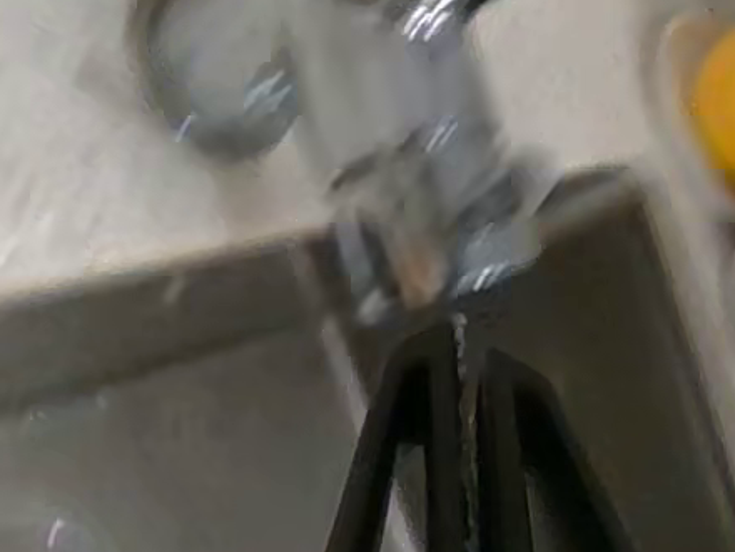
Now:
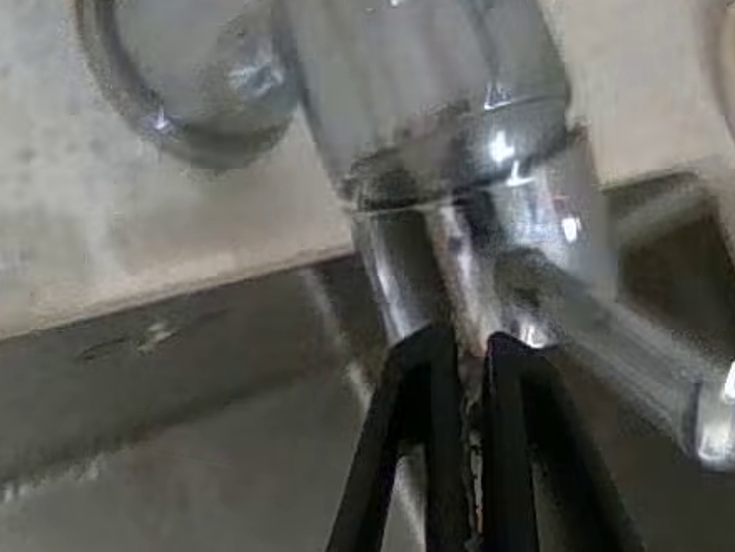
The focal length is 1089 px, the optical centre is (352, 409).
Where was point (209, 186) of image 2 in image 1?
[221, 174]
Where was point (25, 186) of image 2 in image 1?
[89, 172]
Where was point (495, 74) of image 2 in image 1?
[441, 121]
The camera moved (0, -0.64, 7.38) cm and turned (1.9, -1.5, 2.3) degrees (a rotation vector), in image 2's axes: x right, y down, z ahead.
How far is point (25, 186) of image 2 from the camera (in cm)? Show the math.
Match in image 1: (89, 172)
Lens distortion: small
Corrected for the turn = (89, 172) rotated by (-1.9, 1.5, -2.3) degrees = (112, 221)
Shift in x = 112 - 25 = 87 px
Pixels from centre = 112 - 352 = -240 px
Depth = (focal length * move right - pixels from centre * move ahead) / shift = (1089 * 0 - (-240) * 7.38) / 87 = (0 - (-1771.2)) / 87 = 1771.2 / 87 = 20.4 cm
